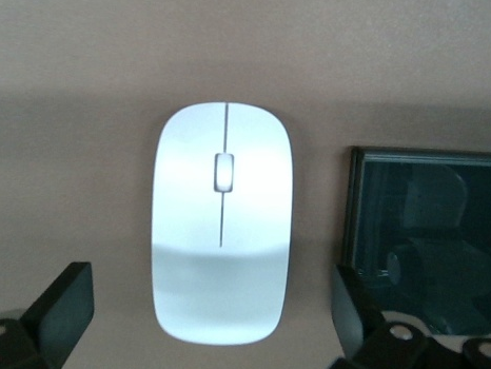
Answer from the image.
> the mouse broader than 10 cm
nope
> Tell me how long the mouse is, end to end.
10.4 cm
